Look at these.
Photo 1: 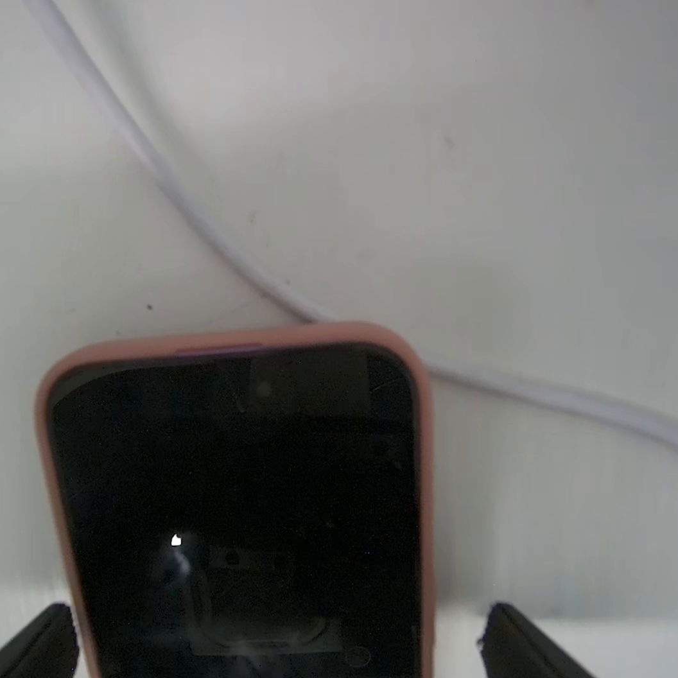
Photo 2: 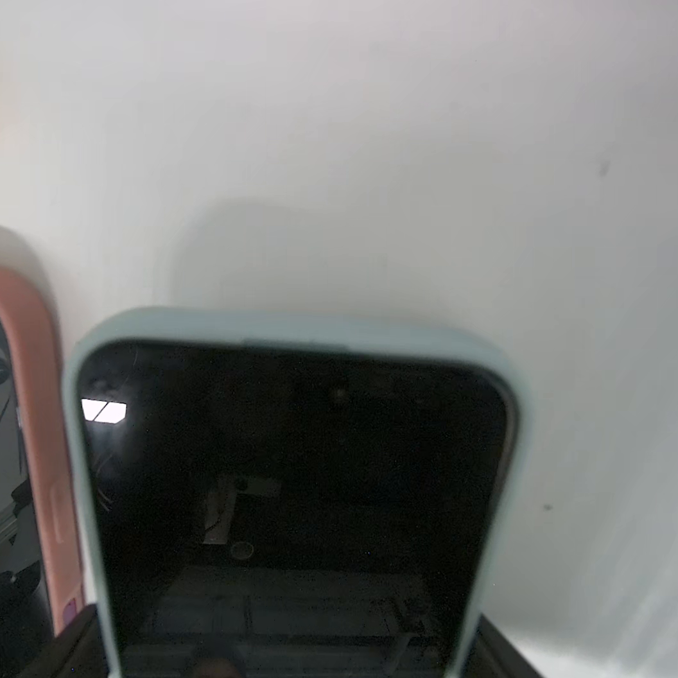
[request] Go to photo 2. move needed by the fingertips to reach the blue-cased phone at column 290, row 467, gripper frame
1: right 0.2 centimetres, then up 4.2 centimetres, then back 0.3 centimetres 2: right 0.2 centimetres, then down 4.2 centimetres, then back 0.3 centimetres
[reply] 1
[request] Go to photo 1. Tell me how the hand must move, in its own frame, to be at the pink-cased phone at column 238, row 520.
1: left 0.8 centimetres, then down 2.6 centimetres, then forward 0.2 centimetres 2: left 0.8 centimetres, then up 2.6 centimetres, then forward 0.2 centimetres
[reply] 2
